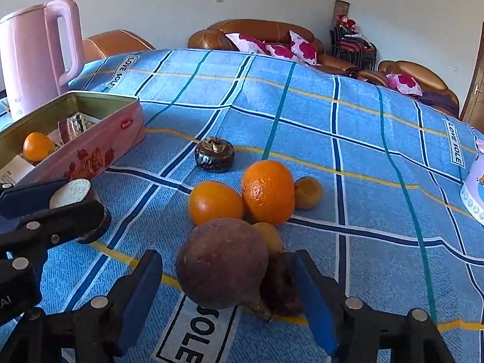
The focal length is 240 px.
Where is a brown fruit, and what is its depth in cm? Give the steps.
Location: (308, 190)
Endpoints: (308, 176), (309, 209)
Apparent size = sqrt((309 - 308)^2 + (209 - 176)^2) = 33 px
Physical size: about 2.6 cm
Distance from the camera = focal length * physical size / apparent size = 240 * 2.6 / 33 = 18.9 cm
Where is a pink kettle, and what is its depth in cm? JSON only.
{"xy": [35, 75], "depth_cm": 30.0}
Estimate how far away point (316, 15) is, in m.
2.940
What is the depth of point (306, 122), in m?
0.301
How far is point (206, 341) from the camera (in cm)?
11.2
